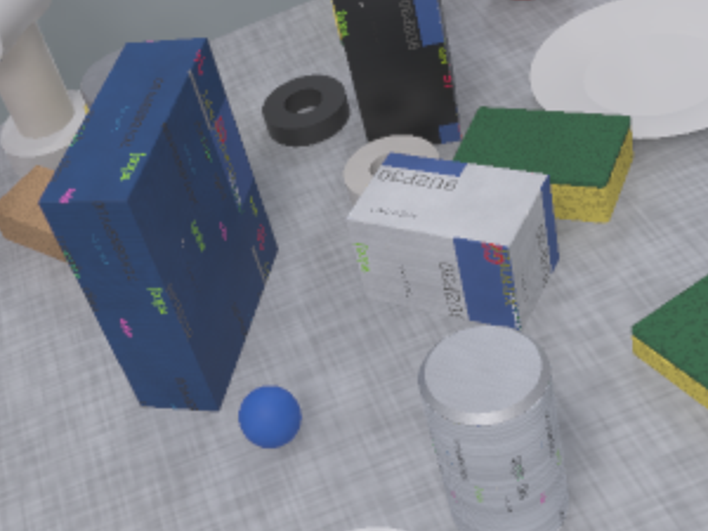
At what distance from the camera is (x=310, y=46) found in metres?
1.091

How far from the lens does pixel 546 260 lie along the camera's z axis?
819 mm

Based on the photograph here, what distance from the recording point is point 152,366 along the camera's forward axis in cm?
78.5

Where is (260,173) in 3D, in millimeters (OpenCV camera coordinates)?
(-75, -74, 978)

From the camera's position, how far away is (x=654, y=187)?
87.5 cm

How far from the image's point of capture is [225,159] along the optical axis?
80.9 centimetres

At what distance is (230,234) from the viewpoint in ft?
2.685

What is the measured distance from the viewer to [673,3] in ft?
3.278

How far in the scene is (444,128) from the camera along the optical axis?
3.101 feet

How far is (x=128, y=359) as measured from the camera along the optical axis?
0.785 metres
